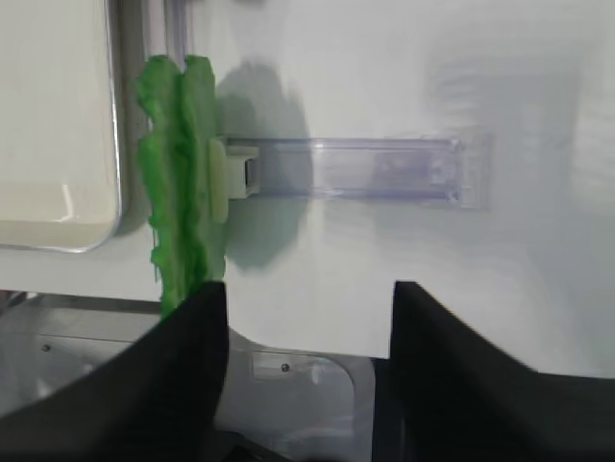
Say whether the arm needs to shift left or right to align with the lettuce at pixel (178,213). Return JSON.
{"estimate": "left"}

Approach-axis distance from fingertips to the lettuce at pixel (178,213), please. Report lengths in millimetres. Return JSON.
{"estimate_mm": 59}

